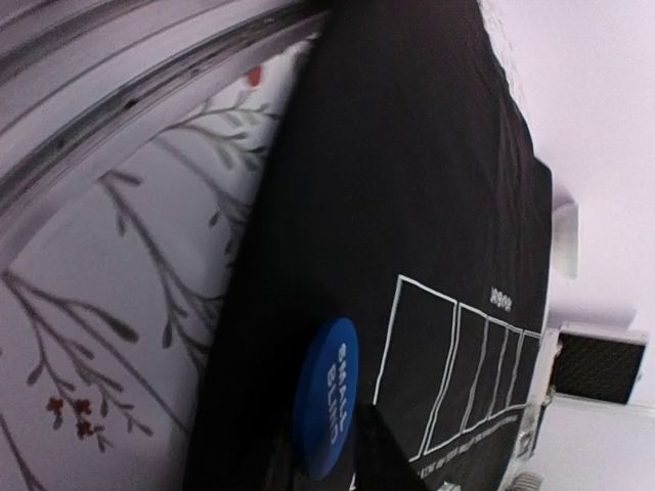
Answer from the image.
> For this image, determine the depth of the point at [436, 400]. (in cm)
That's 18.1 cm.
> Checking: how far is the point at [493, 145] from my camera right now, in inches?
Estimated at 9.9 in.
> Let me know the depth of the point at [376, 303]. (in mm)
129 mm from the camera.
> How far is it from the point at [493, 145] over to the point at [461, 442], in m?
approx 0.238 m
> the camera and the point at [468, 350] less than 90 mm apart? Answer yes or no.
no
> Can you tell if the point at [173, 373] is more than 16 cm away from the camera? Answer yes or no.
no
